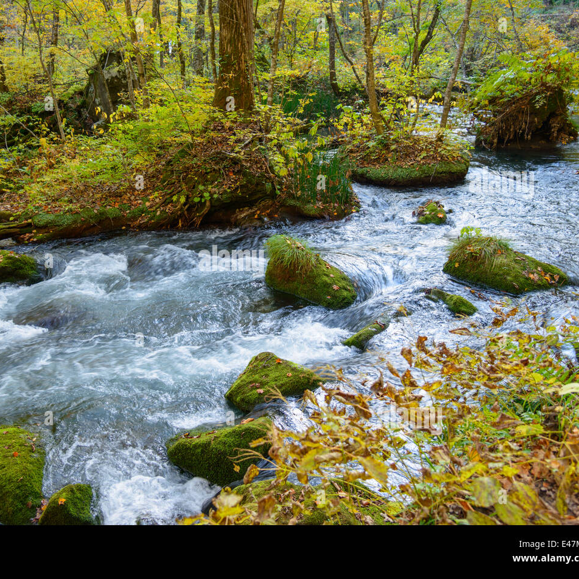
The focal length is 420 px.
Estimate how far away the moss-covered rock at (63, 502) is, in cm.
295.7
